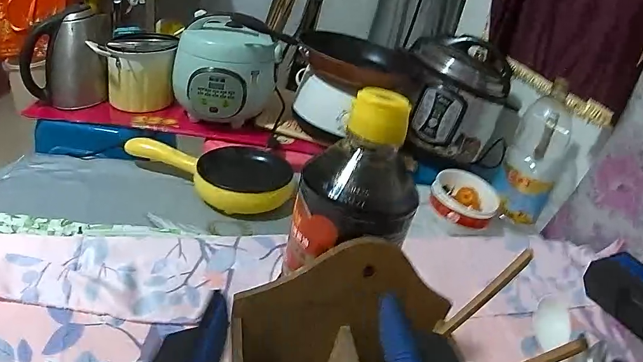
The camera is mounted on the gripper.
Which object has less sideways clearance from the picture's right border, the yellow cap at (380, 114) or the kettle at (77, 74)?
the yellow cap
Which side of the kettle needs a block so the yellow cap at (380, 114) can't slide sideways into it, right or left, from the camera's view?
right
